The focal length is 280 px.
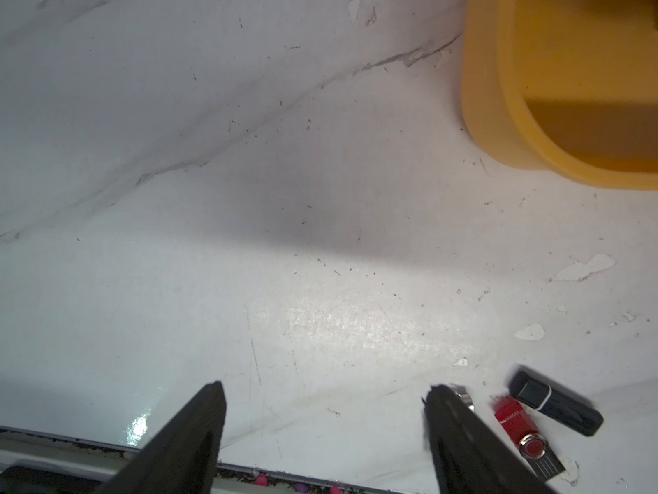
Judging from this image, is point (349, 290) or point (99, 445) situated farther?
point (99, 445)

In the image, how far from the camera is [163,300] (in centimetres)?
19.0

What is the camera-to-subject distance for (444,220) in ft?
0.550

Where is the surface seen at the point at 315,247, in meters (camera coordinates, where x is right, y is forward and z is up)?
(-0.009, 0.176, 0.000)

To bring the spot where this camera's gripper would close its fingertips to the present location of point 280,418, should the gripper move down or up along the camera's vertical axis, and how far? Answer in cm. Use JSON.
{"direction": "down", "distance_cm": 6.5}

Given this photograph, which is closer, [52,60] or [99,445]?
[52,60]

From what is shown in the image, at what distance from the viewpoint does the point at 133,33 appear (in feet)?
0.532

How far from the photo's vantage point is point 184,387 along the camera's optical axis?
20.1cm

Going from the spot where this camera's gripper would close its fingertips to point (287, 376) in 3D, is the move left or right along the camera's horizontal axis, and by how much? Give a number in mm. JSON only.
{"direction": "left", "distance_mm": 30}

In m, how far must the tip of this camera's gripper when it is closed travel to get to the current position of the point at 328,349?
0.093

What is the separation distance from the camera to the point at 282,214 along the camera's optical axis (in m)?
0.174

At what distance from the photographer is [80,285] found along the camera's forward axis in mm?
193

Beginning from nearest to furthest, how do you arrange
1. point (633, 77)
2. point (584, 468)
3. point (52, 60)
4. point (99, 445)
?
point (633, 77)
point (52, 60)
point (584, 468)
point (99, 445)

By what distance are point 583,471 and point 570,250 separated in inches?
5.78

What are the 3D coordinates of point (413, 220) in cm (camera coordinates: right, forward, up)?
(5.1, 16.9, 1.6)

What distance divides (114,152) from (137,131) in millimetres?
20

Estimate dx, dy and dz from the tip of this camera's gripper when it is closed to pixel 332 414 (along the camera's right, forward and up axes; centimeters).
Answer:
(0.2, 10.0, -6.1)

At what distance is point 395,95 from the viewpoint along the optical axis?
158 mm

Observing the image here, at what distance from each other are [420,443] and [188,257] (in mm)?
199

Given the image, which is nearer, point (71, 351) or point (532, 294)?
point (532, 294)

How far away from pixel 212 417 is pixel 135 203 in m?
0.150

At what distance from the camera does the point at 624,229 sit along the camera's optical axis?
0.528ft

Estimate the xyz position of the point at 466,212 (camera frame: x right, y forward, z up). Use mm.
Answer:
(83, 166, 20)

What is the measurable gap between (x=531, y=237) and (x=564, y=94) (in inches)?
2.93

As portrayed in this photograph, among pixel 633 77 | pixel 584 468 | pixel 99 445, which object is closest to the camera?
pixel 633 77

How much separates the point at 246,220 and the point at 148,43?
0.112m

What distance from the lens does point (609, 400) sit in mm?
180
